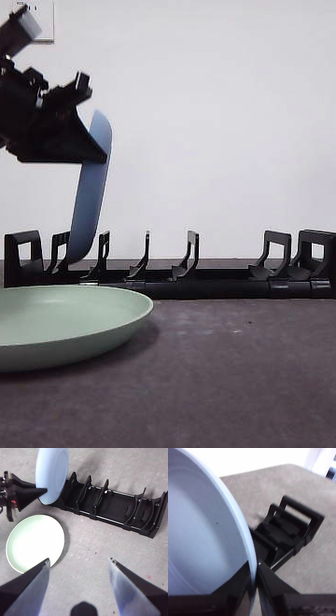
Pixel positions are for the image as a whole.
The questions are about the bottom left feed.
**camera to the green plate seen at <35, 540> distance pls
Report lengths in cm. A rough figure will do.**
54 cm

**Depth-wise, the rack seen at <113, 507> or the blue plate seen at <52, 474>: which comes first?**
The blue plate

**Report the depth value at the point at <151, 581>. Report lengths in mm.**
430 mm

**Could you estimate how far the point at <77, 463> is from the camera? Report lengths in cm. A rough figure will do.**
63 cm

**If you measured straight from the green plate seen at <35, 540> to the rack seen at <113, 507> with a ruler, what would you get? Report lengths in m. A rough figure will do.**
0.29 m

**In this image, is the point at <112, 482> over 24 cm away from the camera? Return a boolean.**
True

